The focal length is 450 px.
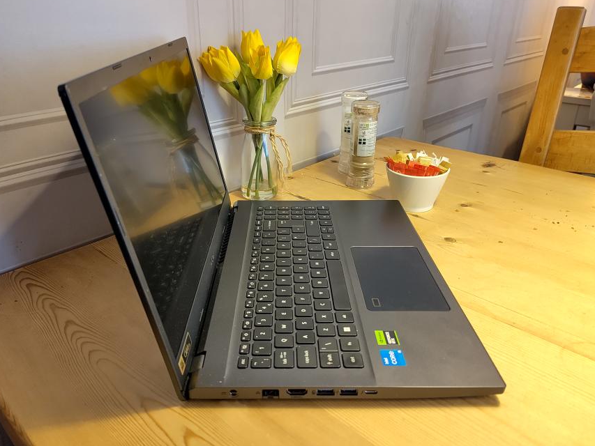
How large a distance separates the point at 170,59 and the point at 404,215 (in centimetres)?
47

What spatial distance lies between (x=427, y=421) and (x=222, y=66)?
0.64 m

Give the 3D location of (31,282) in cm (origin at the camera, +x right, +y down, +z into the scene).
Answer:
(-39, 9, 64)

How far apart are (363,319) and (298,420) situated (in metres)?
0.15

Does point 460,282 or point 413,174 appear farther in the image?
point 413,174

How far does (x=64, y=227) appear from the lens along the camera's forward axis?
705 millimetres

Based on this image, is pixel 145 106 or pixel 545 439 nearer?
pixel 545 439

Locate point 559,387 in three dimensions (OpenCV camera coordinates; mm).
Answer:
(273, 172, 476)

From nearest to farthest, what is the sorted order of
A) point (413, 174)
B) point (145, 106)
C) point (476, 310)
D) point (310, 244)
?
point (145, 106)
point (476, 310)
point (310, 244)
point (413, 174)

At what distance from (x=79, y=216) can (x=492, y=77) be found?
1.79 m

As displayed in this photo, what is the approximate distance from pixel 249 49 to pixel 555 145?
816mm

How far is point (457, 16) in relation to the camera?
154cm

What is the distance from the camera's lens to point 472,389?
451 millimetres

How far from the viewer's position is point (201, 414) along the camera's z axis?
436mm

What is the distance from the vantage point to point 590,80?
2.36 m

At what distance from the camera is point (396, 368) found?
1.52ft

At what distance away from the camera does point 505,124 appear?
87.3 inches

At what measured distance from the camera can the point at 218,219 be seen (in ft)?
2.36

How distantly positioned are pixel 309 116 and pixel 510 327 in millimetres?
724

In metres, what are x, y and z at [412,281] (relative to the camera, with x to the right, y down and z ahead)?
(0.16, 0.08, 0.62)

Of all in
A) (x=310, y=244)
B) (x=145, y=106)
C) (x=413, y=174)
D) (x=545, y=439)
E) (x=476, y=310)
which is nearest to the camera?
(x=545, y=439)

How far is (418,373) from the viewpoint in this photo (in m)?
0.46

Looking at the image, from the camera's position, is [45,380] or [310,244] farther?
[310,244]
